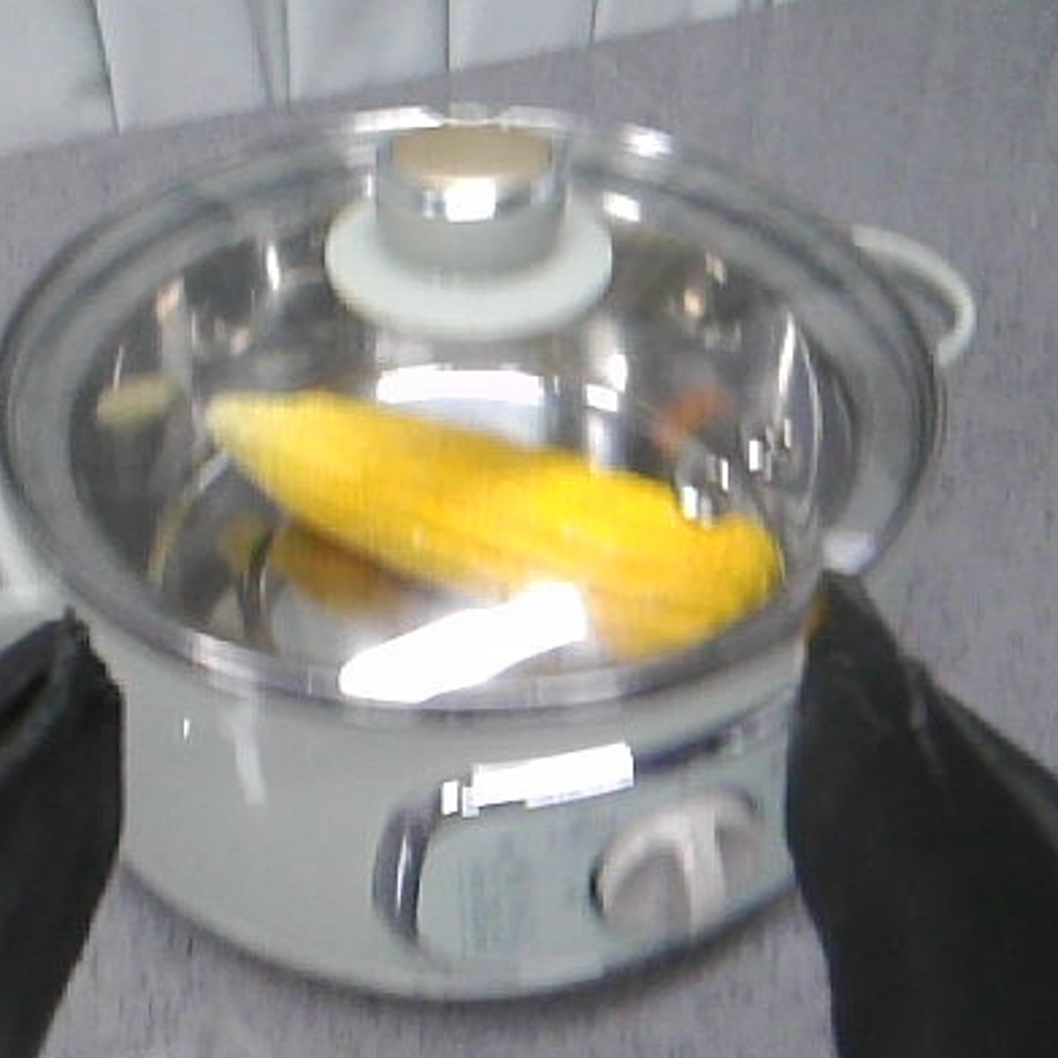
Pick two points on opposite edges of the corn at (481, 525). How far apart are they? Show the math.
Actual span ≈ 4.3 cm
Edges: (458, 589), (512, 445)
Span in the image = √((512 − 458)² + (589 − 445)²) = 154 px
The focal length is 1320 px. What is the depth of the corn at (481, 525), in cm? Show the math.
Distance = focal length × actual span / span in the image = 1320 × 4.3 / 154 = 36.9 cm
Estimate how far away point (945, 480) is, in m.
0.504
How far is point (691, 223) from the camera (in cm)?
40.3
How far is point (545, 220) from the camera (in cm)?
30.6
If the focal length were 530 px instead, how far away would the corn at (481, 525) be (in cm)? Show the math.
Distance = focal length × actual span / span in the image = 530 × 4.3 / 154 = 14.8 cm
